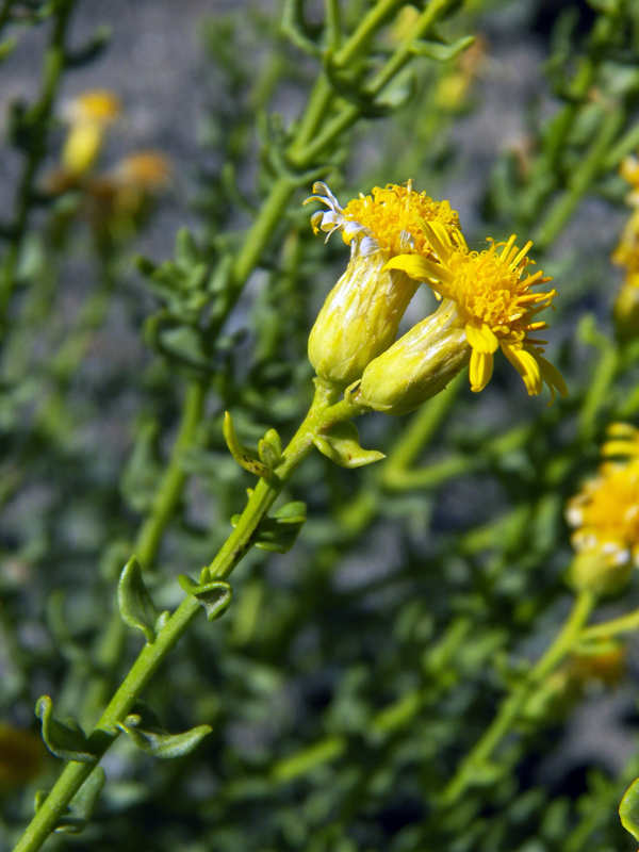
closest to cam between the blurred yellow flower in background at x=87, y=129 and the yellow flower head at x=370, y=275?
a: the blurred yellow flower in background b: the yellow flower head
b

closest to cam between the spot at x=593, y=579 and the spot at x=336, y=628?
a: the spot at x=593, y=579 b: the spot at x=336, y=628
a

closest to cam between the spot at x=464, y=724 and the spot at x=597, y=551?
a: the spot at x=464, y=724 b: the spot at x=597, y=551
b

